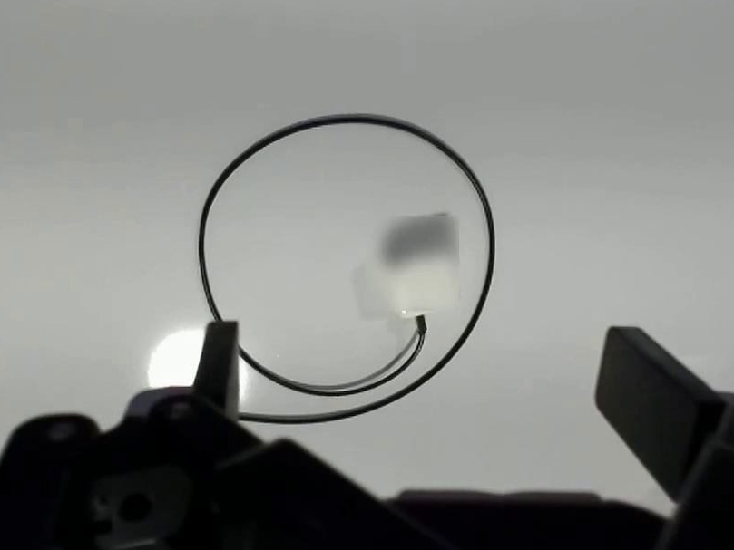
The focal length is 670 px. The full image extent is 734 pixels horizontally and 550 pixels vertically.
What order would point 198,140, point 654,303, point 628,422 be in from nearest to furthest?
point 628,422, point 198,140, point 654,303

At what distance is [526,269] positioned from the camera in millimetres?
509

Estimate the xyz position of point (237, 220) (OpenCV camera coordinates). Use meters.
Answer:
(-0.089, -0.037, 0.450)

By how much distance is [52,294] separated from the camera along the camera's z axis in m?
0.448

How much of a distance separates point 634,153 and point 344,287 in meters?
0.223

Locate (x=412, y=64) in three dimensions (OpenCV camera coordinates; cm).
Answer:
(2.8, -13.5, 43.0)

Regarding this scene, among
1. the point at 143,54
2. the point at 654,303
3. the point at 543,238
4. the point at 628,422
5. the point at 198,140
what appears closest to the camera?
the point at 628,422

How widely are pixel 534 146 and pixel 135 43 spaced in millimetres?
271

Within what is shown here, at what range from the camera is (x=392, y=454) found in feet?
1.834

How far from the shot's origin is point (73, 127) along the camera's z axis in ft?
1.327

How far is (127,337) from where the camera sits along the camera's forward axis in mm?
471

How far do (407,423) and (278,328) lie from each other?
141 millimetres

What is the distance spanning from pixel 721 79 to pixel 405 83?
217mm

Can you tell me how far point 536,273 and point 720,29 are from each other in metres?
0.197

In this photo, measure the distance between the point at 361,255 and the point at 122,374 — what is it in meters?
0.199

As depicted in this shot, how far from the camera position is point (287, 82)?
419mm

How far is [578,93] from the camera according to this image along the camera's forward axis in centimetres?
45.9

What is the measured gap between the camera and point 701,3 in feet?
1.476

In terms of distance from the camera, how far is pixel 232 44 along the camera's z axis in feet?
1.326

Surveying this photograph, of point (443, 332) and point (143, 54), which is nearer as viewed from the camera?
point (143, 54)

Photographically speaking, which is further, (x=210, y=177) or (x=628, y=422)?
(x=210, y=177)

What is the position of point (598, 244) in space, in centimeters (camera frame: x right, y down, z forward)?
(16.9, -2.3, 51.0)

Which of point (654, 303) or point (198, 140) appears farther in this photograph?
point (654, 303)
